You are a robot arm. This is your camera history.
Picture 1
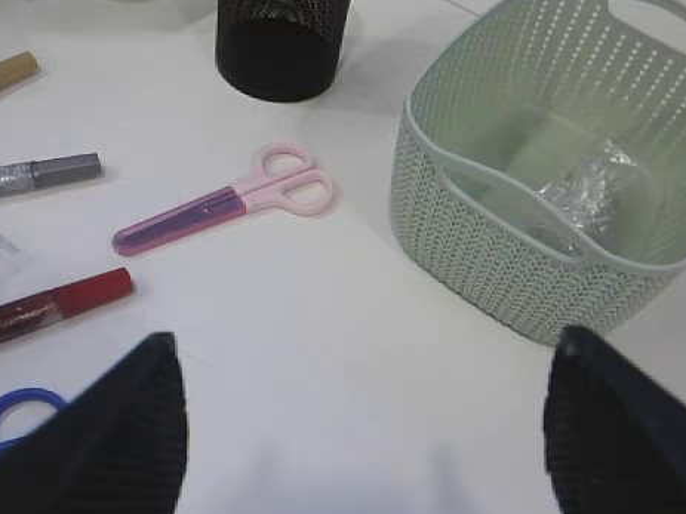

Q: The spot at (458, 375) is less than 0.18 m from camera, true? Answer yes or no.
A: no
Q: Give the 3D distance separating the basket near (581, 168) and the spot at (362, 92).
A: 0.152 m
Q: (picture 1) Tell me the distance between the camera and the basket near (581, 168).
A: 0.402 m
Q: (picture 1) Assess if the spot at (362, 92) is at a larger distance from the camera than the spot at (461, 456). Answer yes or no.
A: yes
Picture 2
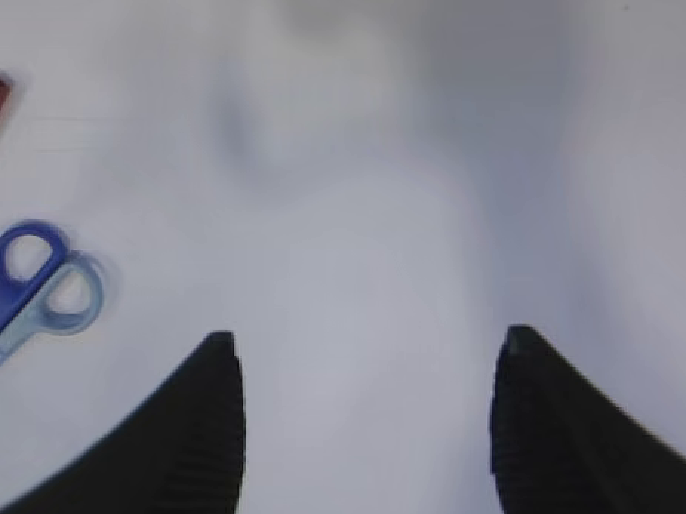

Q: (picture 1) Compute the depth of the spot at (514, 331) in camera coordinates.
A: 0.375 m
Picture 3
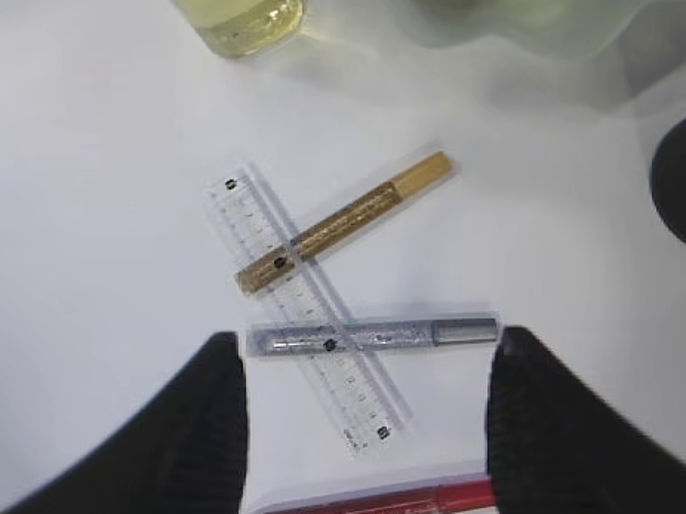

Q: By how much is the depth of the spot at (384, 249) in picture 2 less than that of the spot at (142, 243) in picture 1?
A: 0.049 m
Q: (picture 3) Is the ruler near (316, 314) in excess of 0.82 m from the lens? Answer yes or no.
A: no
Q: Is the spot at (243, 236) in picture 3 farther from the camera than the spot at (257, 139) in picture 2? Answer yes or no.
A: yes
